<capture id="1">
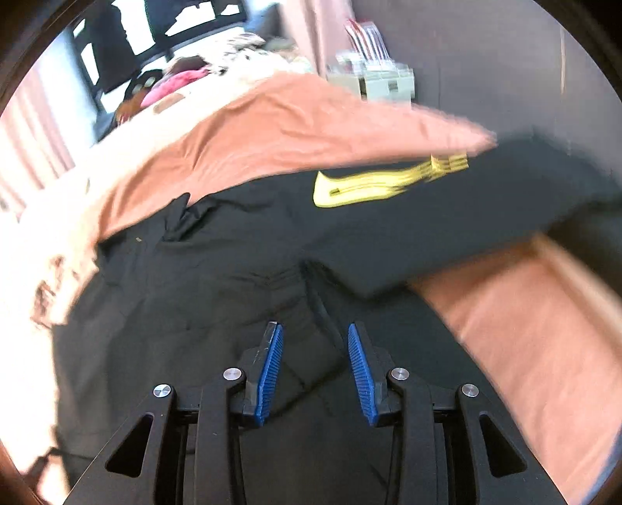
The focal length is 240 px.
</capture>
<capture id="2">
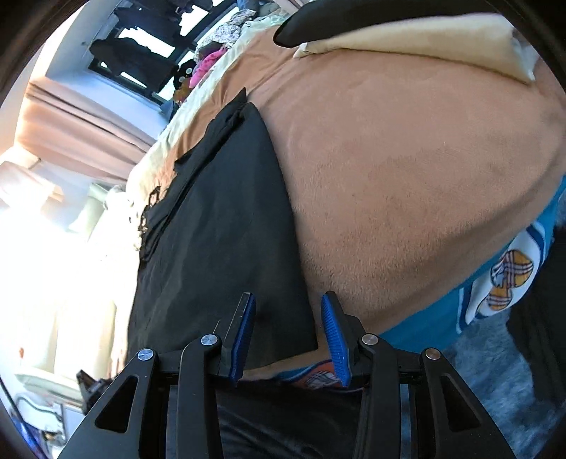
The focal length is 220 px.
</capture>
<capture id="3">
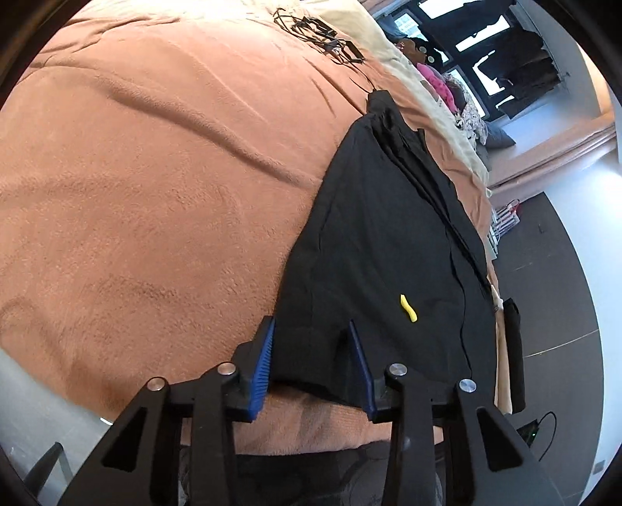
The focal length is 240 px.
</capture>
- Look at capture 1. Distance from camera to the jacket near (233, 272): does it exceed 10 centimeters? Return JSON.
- {"value": true}
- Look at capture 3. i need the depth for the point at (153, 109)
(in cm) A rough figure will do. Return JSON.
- {"value_cm": 11}
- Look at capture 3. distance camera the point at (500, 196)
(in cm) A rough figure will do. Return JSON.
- {"value_cm": 145}
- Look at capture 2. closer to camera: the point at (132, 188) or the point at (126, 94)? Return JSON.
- {"value": "point at (132, 188)"}
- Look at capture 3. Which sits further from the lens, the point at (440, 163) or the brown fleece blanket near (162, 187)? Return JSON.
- {"value": "point at (440, 163)"}
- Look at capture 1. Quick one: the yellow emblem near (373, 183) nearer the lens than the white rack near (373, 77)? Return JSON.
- {"value": true}
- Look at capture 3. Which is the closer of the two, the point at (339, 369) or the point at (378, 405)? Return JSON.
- {"value": "point at (378, 405)"}
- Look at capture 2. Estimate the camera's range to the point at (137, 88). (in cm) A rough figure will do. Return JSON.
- {"value_cm": 165}
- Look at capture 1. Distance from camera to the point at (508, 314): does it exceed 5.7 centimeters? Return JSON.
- {"value": true}
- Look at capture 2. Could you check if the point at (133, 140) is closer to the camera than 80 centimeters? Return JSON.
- {"value": false}
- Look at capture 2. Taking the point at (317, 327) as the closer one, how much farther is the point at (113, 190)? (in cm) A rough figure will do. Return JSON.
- {"value_cm": 129}
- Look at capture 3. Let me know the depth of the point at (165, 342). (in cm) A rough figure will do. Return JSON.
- {"value_cm": 8}
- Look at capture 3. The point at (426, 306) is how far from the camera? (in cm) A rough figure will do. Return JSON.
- {"value_cm": 21}
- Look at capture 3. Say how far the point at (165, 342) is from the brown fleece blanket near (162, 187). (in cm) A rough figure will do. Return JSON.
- {"value_cm": 7}
